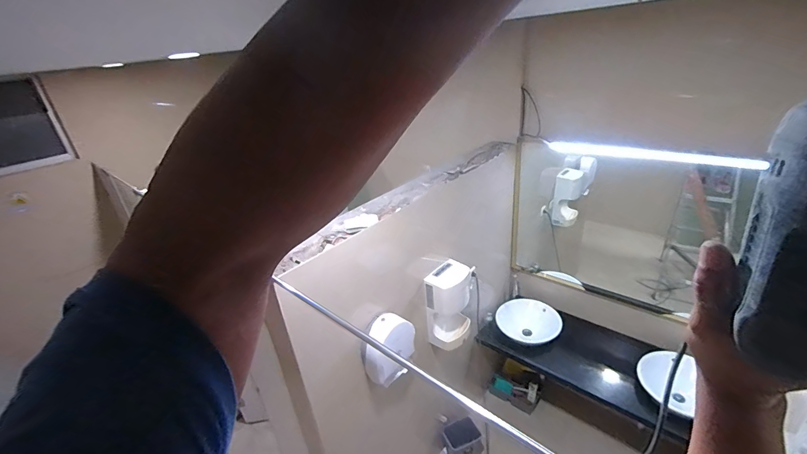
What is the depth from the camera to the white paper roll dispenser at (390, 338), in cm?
174.1
